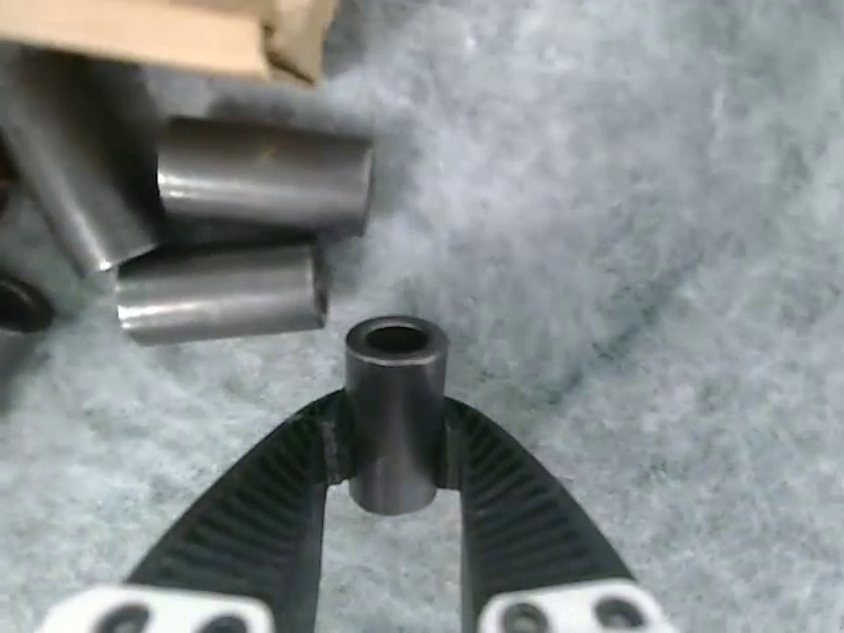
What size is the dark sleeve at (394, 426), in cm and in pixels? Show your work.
Physical size ≈ 3.8 cm
Opposite edges: (392, 515), (397, 316)
Apparent size = √((397 - 392)² + (515 - 316)²) = 199 px
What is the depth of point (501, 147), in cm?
11.5
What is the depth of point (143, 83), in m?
0.11
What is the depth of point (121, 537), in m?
0.13
